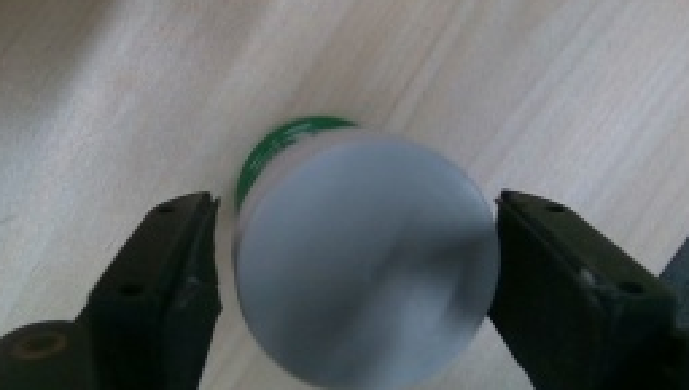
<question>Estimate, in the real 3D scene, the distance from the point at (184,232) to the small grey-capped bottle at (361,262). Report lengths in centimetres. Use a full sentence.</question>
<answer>The small grey-capped bottle at (361,262) lies at a distance from the point at (184,232) of about 2.8 cm.</answer>
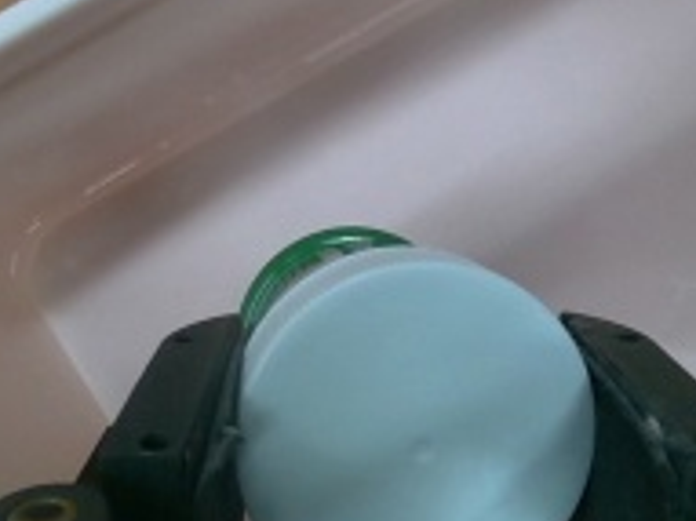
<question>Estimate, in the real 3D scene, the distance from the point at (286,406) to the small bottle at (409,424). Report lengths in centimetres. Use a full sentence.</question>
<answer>The small bottle at (409,424) lies at a distance from the point at (286,406) of about 1.4 cm.</answer>
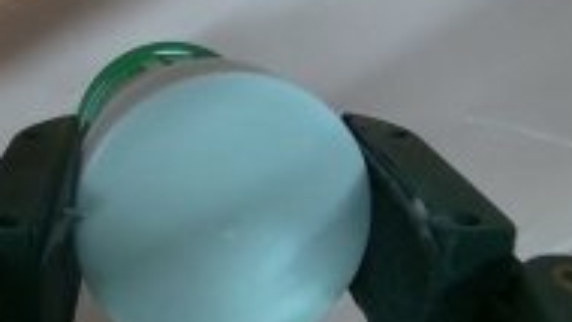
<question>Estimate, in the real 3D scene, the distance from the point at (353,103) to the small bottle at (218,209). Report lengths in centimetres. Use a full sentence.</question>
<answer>The small bottle at (218,209) lies at a distance from the point at (353,103) of about 11.1 cm.</answer>
